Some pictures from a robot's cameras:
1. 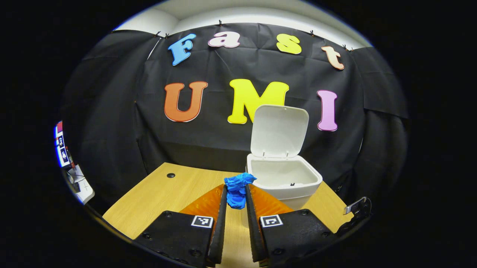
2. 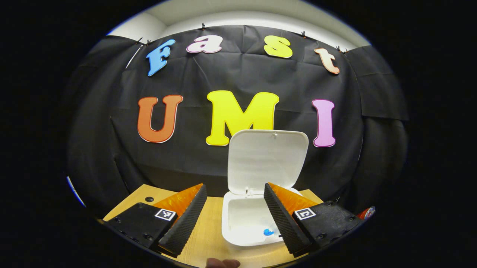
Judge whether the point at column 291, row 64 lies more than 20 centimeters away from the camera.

yes

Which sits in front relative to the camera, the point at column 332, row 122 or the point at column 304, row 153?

point at column 304, row 153

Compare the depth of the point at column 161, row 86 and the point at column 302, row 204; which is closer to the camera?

point at column 302, row 204

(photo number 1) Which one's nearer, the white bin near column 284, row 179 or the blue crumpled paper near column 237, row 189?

blue crumpled paper

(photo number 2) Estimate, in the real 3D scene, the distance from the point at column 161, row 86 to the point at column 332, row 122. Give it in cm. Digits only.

105.8

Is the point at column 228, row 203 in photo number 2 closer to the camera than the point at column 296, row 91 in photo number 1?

yes

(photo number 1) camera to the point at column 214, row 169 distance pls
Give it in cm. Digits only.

76.2

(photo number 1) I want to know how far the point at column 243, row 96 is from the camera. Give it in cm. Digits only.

66.0

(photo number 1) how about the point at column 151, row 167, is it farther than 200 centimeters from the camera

no

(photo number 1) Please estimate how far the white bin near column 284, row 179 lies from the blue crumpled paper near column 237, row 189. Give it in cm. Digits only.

36.8

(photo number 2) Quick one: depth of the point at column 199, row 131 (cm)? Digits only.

56.0

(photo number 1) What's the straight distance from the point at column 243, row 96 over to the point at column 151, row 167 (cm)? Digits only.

91.8

